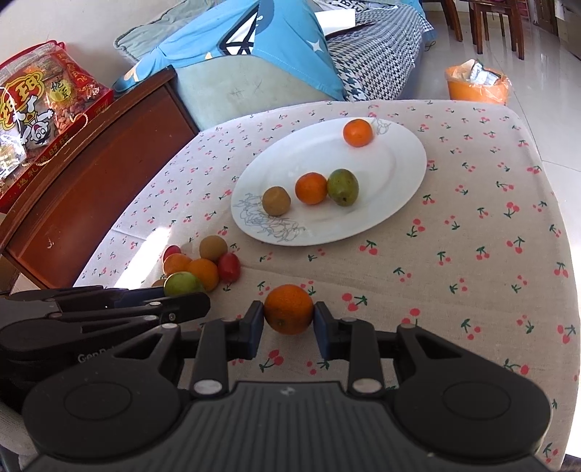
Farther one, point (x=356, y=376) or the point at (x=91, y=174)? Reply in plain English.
The point at (x=91, y=174) is more distant.

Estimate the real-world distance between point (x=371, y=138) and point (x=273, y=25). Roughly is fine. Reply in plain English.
Looks like 23 centimeters.

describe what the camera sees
A black gripper holds a small orange fruit over a cherry-print tablecloth, with a white oval plate of small fruits and a loose pile of more fruits nearby.

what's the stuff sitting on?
a table with a cherry-print cloth

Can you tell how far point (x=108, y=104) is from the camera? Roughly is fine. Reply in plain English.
The depth is 50 centimeters.

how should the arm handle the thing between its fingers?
Grip it gently so it doesn't get squashed, and lower it slowly before letting go.

